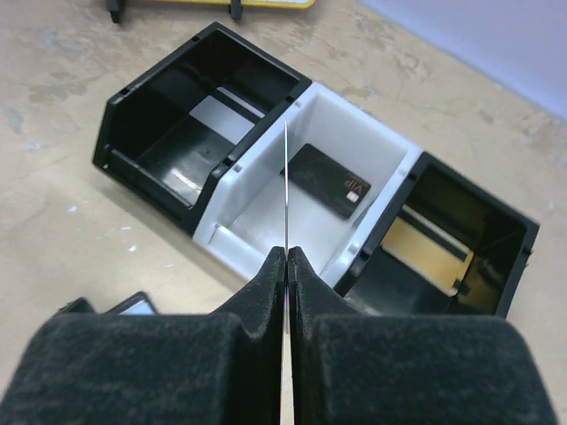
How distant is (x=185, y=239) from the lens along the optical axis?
1.087 feet

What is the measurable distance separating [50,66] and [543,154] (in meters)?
0.607

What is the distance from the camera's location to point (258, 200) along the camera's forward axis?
0.354 m

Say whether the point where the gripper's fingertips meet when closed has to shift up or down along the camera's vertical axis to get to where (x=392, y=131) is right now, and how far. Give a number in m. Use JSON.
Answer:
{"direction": "up", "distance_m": 0.095}

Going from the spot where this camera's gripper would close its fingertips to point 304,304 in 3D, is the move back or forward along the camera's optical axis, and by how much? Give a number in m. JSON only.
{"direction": "back", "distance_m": 0.064}

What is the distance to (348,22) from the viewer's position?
0.493 meters

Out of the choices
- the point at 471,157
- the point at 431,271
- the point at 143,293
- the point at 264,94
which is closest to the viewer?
the point at 143,293

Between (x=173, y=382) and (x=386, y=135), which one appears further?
(x=386, y=135)

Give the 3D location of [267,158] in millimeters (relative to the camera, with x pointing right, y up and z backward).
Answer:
(-20, 52, -310)

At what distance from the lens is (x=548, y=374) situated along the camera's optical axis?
32.6 cm

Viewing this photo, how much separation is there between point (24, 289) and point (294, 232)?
0.243 m

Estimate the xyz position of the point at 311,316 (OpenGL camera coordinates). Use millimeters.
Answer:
(5, -22, -77)

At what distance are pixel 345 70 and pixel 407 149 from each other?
0.195 meters

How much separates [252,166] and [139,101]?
123mm

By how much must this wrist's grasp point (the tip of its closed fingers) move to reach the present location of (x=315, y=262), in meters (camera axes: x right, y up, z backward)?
(0.027, -0.028, -0.188)

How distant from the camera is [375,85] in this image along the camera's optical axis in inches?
17.69

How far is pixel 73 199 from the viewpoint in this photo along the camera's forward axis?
332 mm

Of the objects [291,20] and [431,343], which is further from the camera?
[291,20]

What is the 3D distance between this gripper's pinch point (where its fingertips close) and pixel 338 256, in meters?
0.123

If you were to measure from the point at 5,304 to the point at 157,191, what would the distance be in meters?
0.155

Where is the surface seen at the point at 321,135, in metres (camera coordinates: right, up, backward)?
(0.033, 0.087, -0.366)

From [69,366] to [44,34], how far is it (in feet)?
1.699

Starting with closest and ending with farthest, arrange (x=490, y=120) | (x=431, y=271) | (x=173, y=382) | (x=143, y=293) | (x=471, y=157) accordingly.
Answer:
(x=173, y=382) → (x=143, y=293) → (x=431, y=271) → (x=471, y=157) → (x=490, y=120)

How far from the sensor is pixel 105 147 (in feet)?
0.999

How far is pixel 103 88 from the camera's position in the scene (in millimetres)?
388

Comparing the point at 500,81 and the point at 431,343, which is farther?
the point at 500,81

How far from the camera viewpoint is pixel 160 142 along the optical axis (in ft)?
1.202
